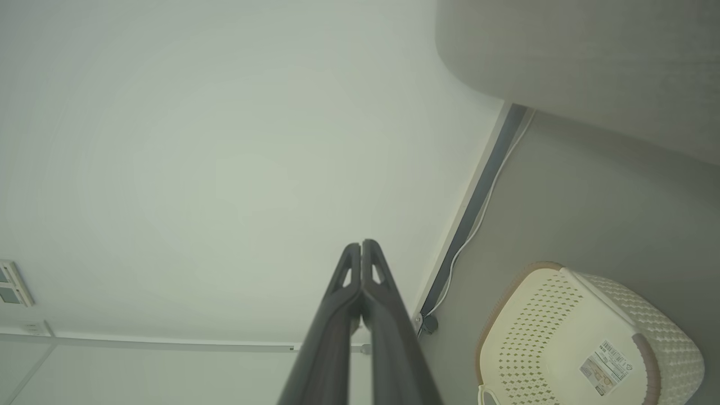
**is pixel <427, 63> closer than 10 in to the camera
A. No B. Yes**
A

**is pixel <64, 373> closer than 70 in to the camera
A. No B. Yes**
B

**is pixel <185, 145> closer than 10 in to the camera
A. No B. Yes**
A

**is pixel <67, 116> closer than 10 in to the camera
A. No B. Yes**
A

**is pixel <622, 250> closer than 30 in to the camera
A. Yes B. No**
A

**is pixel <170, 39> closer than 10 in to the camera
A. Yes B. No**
B

